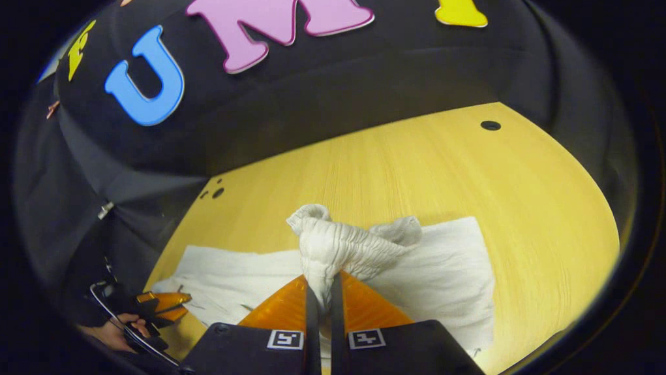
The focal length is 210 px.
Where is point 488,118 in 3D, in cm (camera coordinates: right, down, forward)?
(41.6, -20.3, 41.3)

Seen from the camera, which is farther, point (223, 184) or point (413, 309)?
point (223, 184)

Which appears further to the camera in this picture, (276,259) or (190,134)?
(190,134)

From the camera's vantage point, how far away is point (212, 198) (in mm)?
683

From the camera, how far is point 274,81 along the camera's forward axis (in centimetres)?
44.2

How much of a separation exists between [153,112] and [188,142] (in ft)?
0.590

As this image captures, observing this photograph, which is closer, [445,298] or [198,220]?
[445,298]

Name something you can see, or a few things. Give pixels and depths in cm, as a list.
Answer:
- table [425,165]: 38.7 cm
- trousers [451,270]: 18.1 cm

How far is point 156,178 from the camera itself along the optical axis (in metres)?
0.662

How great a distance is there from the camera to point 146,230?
686mm

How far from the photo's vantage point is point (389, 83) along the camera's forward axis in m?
0.452

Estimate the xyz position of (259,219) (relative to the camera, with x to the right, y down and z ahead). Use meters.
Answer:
(-0.173, 0.085, 0.467)

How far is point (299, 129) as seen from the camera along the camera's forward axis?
579mm

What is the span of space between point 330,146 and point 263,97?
0.822 ft

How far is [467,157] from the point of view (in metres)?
0.351

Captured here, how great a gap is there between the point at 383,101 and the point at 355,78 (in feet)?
0.348

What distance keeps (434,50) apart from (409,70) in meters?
0.096

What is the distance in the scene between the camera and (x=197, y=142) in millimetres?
564
